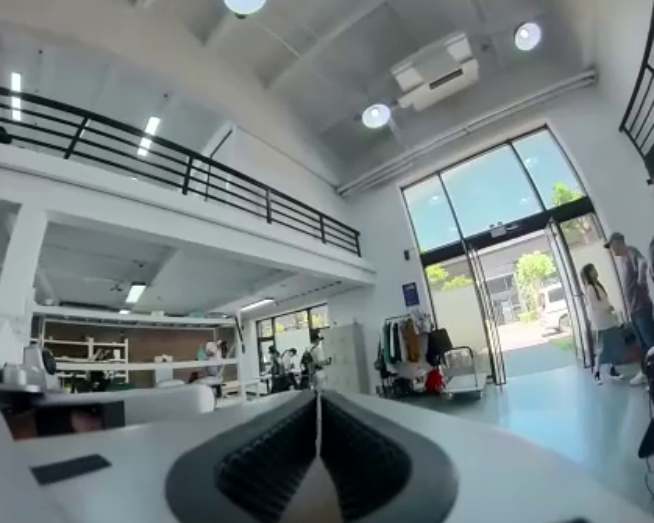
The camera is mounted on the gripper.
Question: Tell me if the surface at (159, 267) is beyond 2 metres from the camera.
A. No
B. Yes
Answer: B

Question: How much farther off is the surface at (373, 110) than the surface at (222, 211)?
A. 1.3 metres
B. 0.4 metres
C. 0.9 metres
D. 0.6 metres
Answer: A

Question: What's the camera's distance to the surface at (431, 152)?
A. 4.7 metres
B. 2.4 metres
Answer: A

